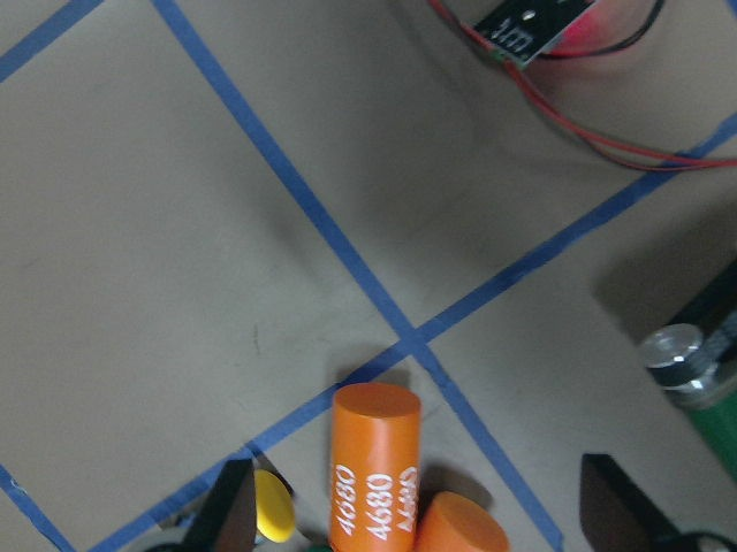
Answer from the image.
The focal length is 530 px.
From the camera, how far is point (90,475)?
1. 578 millimetres 2. 306 millimetres 3. 162 millimetres 4. 1093 millimetres
=> 2. 306 millimetres
distance from camera to point (149,130)?
1. 274 millimetres 2. 143 millimetres 3. 75 millimetres
=> 1. 274 millimetres
How far does the camera sit from point (192,81)?
1. 162 millimetres 2. 270 millimetres
=> 2. 270 millimetres
How far is point (96,370) from me, looking through this camera?
1. 175 millimetres 2. 499 millimetres 3. 842 millimetres 4. 296 millimetres
=> 4. 296 millimetres
Depth of point (514,450) from the viewer?
1. 1039 millimetres 2. 162 millimetres 3. 302 millimetres 4. 560 millimetres
=> 3. 302 millimetres
